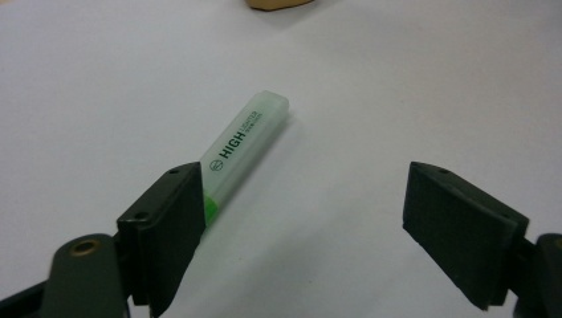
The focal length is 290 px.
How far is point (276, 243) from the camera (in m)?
0.148
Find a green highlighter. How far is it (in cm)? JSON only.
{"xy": [244, 145], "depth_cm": 17.1}
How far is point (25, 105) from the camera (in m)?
0.211
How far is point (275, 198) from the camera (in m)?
0.162
